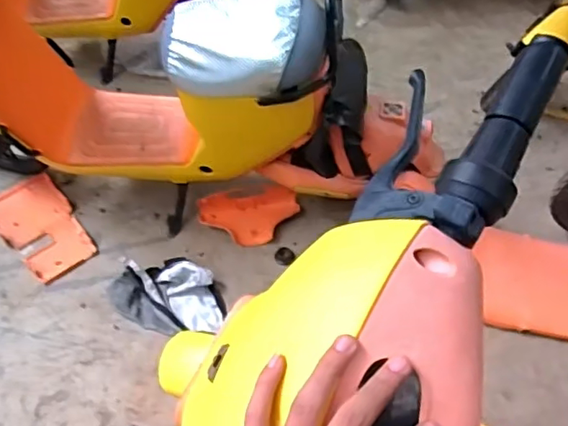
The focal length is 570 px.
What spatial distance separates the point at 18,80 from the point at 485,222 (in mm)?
1335

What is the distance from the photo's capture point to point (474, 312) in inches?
14.93

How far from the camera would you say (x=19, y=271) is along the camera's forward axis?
1593mm

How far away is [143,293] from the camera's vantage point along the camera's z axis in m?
1.521

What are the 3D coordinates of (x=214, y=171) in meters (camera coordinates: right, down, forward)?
(-0.189, -0.112, 1.523)

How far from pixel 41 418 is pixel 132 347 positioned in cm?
26.7

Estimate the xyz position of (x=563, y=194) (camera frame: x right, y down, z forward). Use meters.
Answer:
(0.713, -0.047, 1.497)

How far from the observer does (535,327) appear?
1.436 metres

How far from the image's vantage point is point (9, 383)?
1.379 meters

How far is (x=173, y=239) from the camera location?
5.500ft

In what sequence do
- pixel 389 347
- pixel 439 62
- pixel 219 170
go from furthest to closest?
pixel 439 62, pixel 219 170, pixel 389 347

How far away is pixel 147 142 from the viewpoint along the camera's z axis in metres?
1.574

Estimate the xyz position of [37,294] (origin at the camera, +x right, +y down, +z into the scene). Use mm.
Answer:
(-690, 228, 1546)

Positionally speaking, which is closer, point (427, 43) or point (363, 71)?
point (363, 71)

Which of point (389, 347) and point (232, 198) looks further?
point (232, 198)

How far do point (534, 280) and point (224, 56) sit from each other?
974 millimetres

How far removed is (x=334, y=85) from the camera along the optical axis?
1.277 meters

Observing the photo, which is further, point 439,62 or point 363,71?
point 439,62

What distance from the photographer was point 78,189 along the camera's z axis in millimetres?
1776

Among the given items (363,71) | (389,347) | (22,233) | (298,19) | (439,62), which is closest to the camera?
(389,347)

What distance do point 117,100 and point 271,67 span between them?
614 millimetres

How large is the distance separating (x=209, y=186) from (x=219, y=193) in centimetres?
4.5

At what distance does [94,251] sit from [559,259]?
1.289 metres
